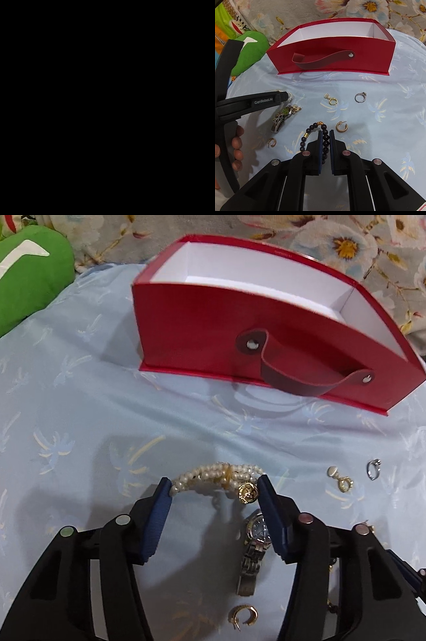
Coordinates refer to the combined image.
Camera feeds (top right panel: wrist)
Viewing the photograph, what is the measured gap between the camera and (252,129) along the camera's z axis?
0.630 feet

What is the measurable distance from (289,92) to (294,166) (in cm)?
19.0

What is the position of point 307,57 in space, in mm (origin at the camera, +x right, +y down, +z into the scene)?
(-34, -118, 225)

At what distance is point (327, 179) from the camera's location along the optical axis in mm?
112

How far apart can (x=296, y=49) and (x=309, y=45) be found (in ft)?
0.126

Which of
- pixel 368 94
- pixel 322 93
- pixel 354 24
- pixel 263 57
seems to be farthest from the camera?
pixel 263 57

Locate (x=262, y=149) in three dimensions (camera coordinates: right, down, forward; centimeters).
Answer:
(-11.4, 8.3, 15.9)

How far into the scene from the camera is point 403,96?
15.8cm

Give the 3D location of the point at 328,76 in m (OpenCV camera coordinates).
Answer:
(0.019, -0.069, 0.233)

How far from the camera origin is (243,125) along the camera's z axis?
0.679 ft

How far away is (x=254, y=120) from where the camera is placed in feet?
0.677

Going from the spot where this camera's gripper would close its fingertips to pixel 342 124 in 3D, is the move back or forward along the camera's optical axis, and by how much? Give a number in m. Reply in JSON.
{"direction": "forward", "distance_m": 0.029}

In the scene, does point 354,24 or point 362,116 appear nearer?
point 362,116

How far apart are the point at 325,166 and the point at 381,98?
0.155 meters

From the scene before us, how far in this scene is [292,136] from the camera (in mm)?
164

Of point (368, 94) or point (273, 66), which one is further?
point (273, 66)

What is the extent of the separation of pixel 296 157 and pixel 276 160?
0.056ft

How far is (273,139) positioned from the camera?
16.7 centimetres

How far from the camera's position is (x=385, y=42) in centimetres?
13.7

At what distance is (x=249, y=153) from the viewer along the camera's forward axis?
6.22 inches

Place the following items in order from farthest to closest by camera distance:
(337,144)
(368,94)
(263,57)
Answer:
(263,57), (368,94), (337,144)

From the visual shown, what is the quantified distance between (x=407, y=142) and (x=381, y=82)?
137 mm

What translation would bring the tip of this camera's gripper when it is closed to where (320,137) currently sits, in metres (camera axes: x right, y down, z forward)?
(-0.008, -0.007, -0.023)

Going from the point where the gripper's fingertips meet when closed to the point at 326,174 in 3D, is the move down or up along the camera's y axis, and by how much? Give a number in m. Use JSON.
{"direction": "down", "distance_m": 0.055}

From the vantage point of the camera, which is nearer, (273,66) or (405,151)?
(405,151)

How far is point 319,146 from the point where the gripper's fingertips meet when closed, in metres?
0.042

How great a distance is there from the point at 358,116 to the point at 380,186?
0.128 meters
